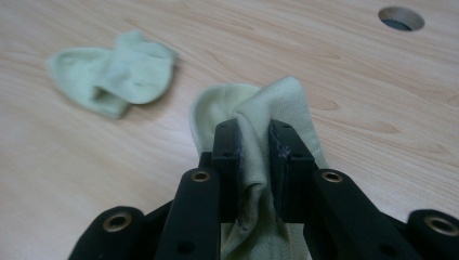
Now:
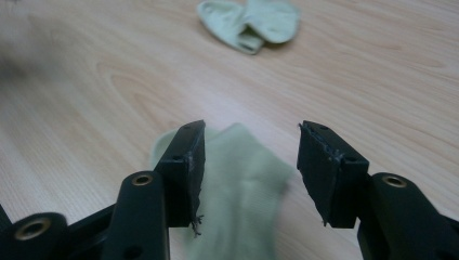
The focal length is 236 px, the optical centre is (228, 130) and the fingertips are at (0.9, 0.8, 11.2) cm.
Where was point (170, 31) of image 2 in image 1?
[19, 94]
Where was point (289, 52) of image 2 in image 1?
[164, 109]
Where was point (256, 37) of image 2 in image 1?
[116, 99]
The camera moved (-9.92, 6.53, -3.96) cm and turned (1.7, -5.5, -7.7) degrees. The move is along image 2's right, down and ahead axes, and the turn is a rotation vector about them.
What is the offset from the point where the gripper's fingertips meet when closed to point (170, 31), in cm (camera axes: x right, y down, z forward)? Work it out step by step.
Same point in image 1: (19, 94)
Lens distortion: small
Without the rotation = (19, 94) rotated by (-1.7, 5.5, 7.7) degrees = (63, 79)
Shift in x = 63 − 170 = -107 px
Pixels from centre = 63 − 228 = -165 px
Depth = (focal length × move right − pixels from centre × move ahead) / shift = (236 × (-9.92) − (-165) × (-3.96)) / (-107) = (-2341.12 − 653.4) / (-107) = -2994.52 / (-107) = 28.0 cm
Right of the camera = (x − centre x) × depth / focal length = (170 − 228) × 28.0 / 236 = -6.9 cm
Down from the camera = (y − centre y) × depth / focal length = (31 − 130) × 28.0 / 236 = -11.7 cm
From the fingertips = (right, down, depth) − fingertips = (-6.9, -11.7, 28.0) − (0.9, 0.8, 11.2) = (-7.8, -12.5, 16.8) cm
Would closing now pinch that exact spot? no
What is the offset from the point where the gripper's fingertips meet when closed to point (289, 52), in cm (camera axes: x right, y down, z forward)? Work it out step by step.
Same point in image 1: (164, 109)
Lens distortion: small
Without the rotation = (164, 109) rotated by (-1.7, 5.5, 7.7) degrees = (191, 110)
Shift in x = 191 − 289 = -98 px
Pixels from centre = 191 − 228 = -37 px
Depth = (focal length × move right − pixels from centre × move ahead) / shift = (236 × (-9.92) − (-37) × (-3.96)) / (-98) = (-2341.12 − 146.52) / (-98) = -2487.64 / (-98) = 25.4 cm
Right of the camera = (x − centre x) × depth / focal length = (289 − 228) × 25.4 / 236 = 6.6 cm
Down from the camera = (y − centre y) × depth / focal length = (52 − 130) × 25.4 / 236 = -8.4 cm
From the fingertips = (right, down, depth) − fingertips = (6.6, -8.4, 25.4) − (0.9, 0.8, 11.2) = (5.7, -9.2, 14.2) cm
Would closing now pinch that exact spot? no
